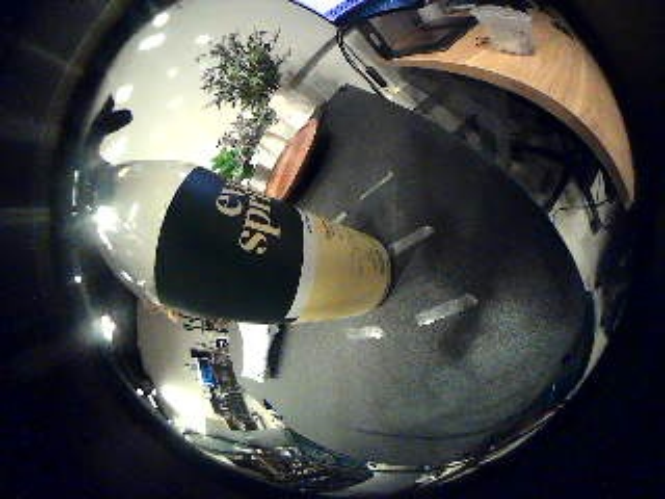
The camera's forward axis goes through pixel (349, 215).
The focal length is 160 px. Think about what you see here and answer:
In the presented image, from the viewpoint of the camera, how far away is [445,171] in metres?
0.128

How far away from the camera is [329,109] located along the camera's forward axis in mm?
441

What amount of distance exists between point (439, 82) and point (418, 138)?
1.767 ft

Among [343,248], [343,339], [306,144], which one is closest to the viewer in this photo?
[343,248]

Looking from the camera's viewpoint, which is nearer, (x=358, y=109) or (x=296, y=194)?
(x=358, y=109)

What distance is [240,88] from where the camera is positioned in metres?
0.252

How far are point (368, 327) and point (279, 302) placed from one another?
10.3cm

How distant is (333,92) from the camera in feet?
1.724

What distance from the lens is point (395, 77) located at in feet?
1.682

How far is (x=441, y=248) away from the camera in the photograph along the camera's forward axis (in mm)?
110

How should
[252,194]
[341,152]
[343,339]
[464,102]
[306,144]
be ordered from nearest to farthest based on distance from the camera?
[252,194] < [343,339] < [341,152] < [306,144] < [464,102]

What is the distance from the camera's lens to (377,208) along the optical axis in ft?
0.554

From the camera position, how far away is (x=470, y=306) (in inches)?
3.12

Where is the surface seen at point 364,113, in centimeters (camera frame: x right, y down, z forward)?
(2.0, -18.8, 27.0)

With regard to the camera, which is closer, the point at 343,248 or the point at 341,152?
the point at 343,248

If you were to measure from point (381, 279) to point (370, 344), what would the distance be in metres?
0.069

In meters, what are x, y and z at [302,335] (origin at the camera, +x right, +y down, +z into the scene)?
(-0.073, 0.176, 0.176)

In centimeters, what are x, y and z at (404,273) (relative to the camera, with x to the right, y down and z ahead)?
(4.3, 5.3, 12.3)

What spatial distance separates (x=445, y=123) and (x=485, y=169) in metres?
0.873

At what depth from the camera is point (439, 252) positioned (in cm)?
11.0

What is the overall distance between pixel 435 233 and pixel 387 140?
0.141m

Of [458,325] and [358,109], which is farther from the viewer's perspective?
[358,109]
